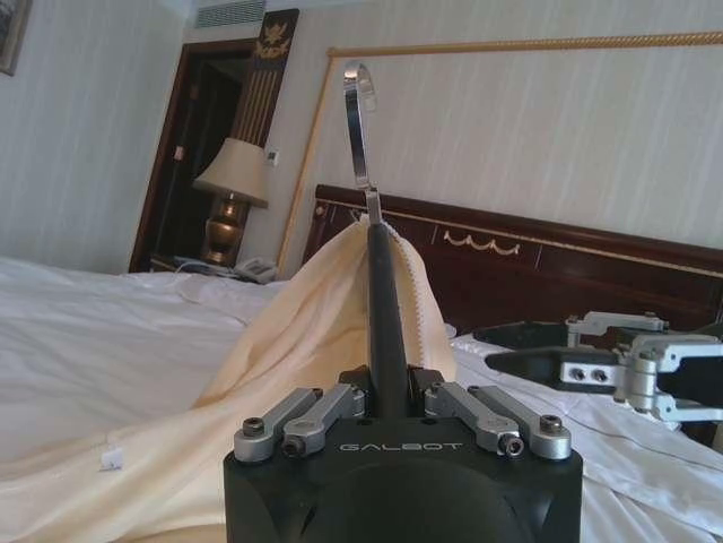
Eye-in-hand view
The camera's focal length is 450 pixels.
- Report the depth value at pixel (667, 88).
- 1.71 m.
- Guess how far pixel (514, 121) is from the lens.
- 2.00 m.
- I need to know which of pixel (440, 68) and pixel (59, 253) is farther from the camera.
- Pixel (59, 253).
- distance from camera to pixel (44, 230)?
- 3.00 m.
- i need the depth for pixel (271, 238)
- 2.72 m.
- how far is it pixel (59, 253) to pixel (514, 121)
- 3.08 m.
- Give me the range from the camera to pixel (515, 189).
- 1.97 m.
